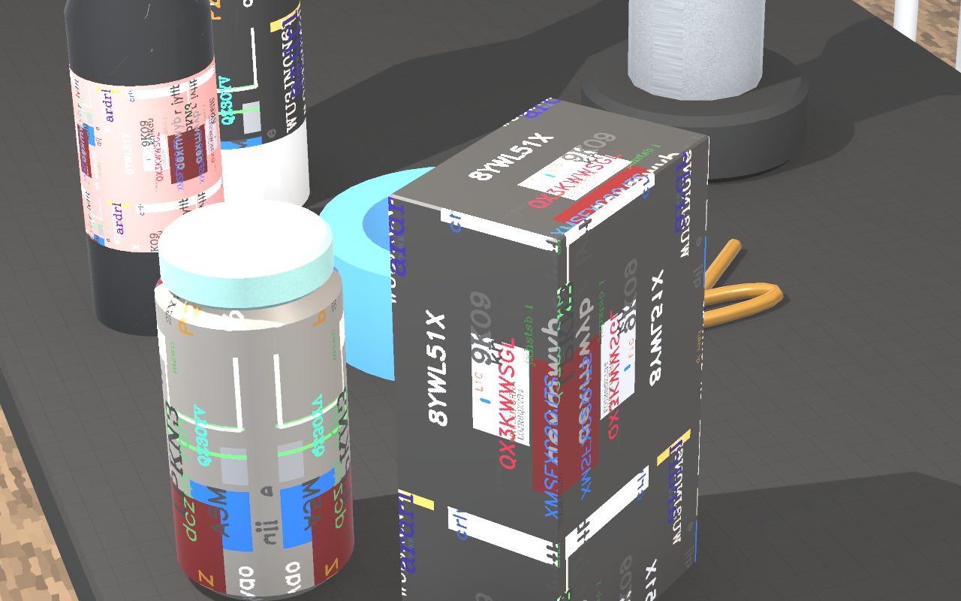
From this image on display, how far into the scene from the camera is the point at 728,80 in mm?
1160

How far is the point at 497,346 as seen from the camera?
75.2 cm

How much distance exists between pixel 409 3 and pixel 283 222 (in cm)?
58.6

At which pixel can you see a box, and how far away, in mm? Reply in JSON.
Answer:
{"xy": [550, 360], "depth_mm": 742}

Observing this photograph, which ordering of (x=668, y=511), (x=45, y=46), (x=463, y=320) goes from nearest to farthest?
(x=463, y=320), (x=668, y=511), (x=45, y=46)

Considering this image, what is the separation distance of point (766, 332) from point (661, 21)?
0.644 feet

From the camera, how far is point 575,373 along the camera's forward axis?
29.63 inches

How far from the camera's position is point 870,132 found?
1.211 m

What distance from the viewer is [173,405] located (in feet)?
2.699

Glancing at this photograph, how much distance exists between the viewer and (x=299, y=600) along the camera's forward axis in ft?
2.789

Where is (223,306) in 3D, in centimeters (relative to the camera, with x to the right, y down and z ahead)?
(-8.5, 0.2, 79.3)

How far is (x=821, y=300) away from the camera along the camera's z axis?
104.9cm

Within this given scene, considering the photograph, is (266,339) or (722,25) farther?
(722,25)

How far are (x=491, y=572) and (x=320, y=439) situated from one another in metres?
0.079

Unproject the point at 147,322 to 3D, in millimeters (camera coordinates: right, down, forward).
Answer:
(-142, 9, 1025)

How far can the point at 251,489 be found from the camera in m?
0.822

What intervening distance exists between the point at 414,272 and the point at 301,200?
1.279ft

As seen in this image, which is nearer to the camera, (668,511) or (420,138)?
(668,511)
